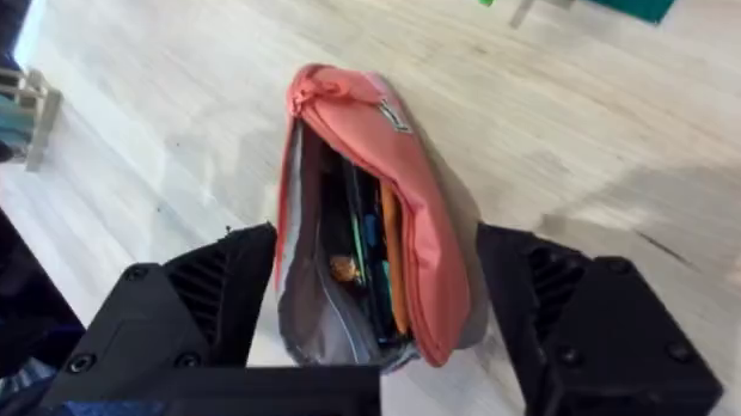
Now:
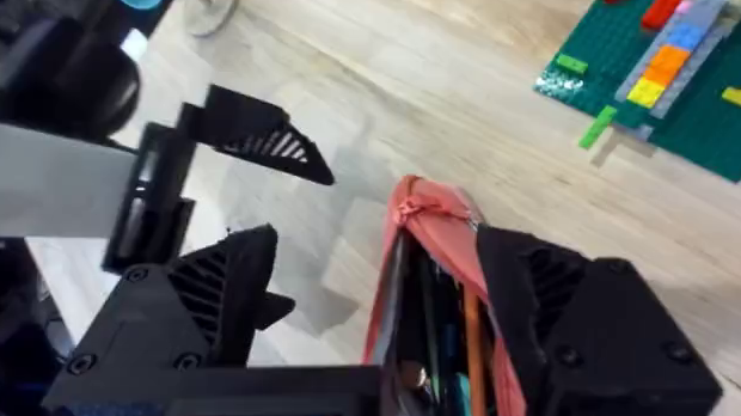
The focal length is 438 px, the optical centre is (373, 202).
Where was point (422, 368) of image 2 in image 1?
[351, 261]
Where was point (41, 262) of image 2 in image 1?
[7, 211]
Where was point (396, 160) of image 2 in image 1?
[316, 54]
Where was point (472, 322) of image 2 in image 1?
[389, 212]
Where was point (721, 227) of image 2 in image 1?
[640, 77]
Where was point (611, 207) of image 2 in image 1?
[530, 72]
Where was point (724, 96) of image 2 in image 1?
out of view
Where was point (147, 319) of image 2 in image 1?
on the gripper
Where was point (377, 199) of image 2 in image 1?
hidden
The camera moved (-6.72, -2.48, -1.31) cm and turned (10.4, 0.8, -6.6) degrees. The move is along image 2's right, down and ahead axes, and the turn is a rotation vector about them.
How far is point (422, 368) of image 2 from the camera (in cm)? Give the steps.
In image 1: (351, 261)
Lens distortion: small
Corrected for the turn = (351, 261) rotated by (-10.4, -0.8, 6.6) degrees = (332, 341)
Parallax in x = 332 - 422 = -90 px
Pixels from centre = 332 - 373 = -41 px
Depth = (focal length * move right - pixels from centre * move ahead) / parallax = (438 * (-6.72) - (-41) * (-1.31)) / (-90) = (-2943.36 - 53.71) / (-90) = -2997.07 / (-90) = 33.3 cm
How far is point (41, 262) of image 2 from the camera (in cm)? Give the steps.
In image 1: (7, 211)
Lens distortion: small
Corrected for the turn = (7, 211) rotated by (-10.4, -0.8, 6.6) degrees = (-11, 248)
Parallax in x = -11 - 41 = -52 px
Pixels from centre = -11 - 373 = -384 px
Depth = (focal length * move right - pixels from centre * move ahead) / parallax = (438 * (-6.72) - (-384) * (-1.31)) / (-52) = (-2943.36 - 503.04) / (-52) = -3446.4 / (-52) = 66.3 cm
